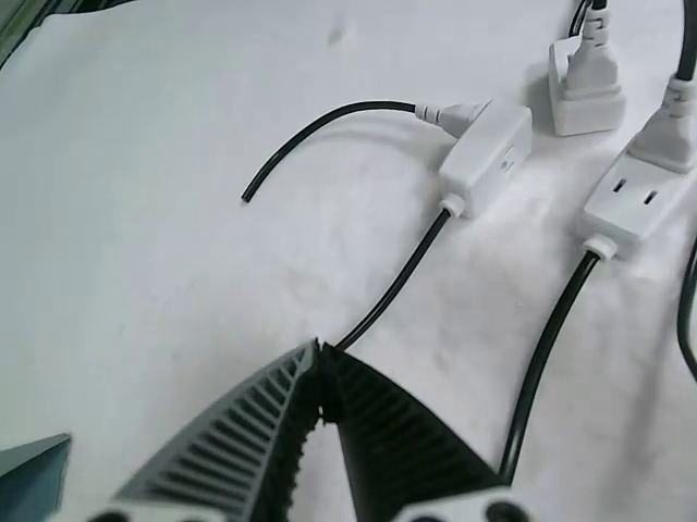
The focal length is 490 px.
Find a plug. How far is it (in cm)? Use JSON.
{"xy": [589, 103], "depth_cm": 20.4}
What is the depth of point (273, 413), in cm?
9.9
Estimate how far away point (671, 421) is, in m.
0.158
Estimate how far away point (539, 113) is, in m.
0.228
